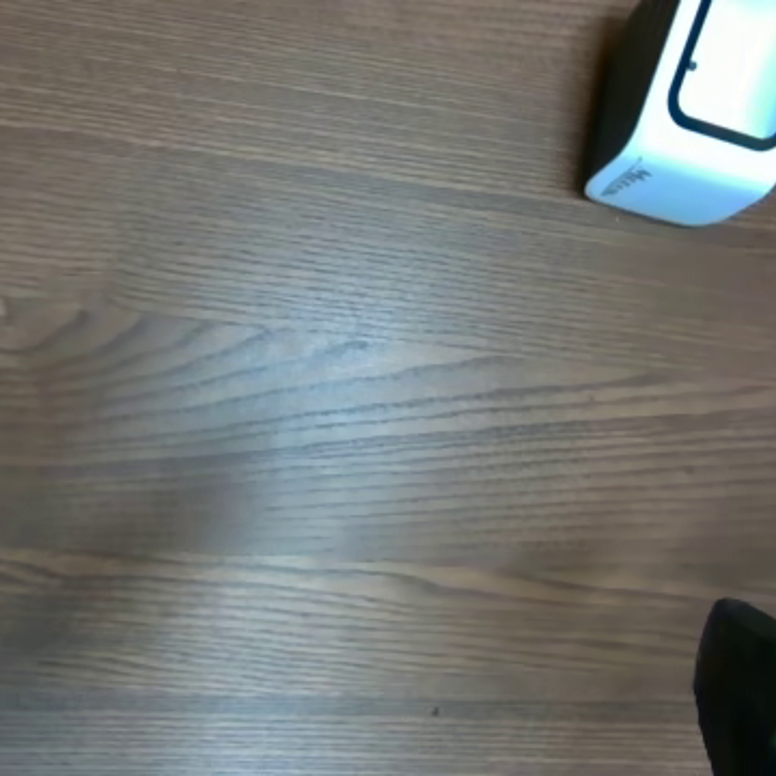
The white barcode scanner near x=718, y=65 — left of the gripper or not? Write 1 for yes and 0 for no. 0
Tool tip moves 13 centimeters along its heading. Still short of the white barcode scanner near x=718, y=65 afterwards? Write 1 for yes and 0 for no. 1
